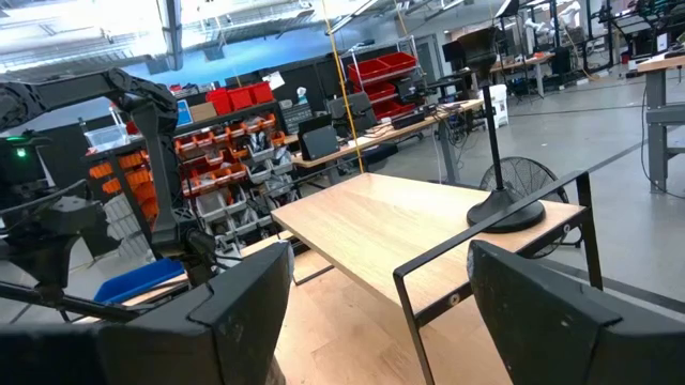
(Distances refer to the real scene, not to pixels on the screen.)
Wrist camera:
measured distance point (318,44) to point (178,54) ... 1.93 meters.
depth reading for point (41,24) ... 3.47 meters.
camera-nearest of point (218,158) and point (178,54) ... Point (218,158).
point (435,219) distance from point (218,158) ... 2.12 meters.
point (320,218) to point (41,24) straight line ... 4.62 meters.
